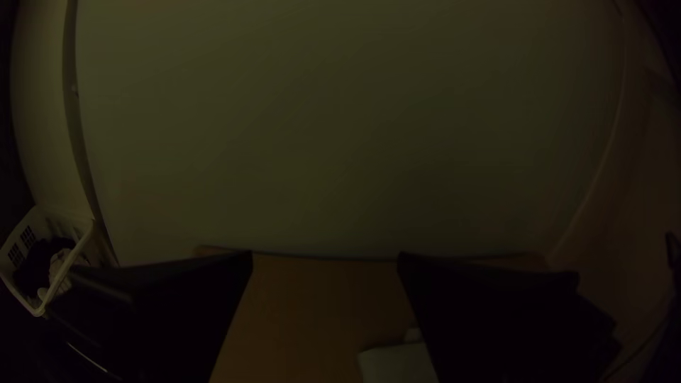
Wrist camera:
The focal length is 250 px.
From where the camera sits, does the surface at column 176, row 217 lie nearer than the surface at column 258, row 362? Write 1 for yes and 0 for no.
0
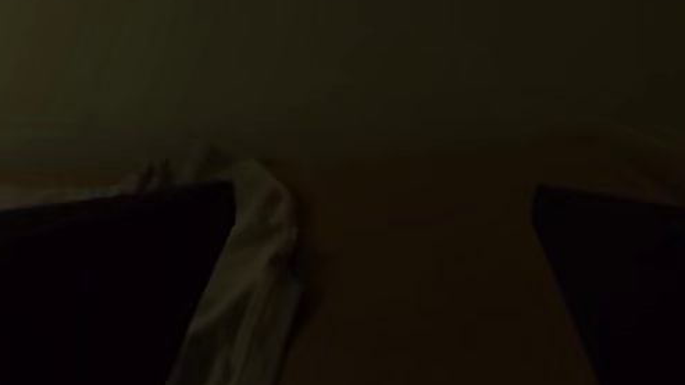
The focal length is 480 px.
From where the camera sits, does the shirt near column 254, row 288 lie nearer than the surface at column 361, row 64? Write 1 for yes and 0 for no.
1
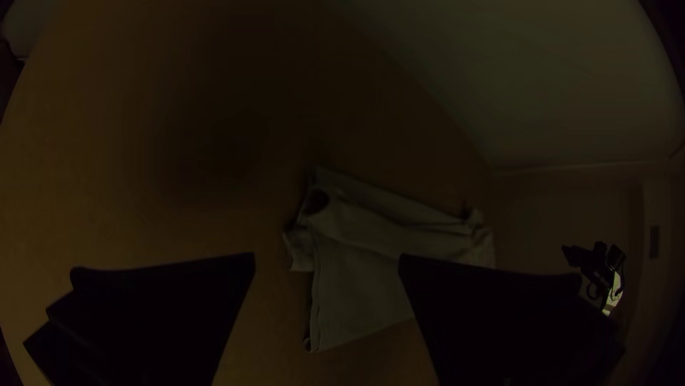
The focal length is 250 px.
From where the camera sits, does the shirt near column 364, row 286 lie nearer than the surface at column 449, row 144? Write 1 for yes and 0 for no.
1
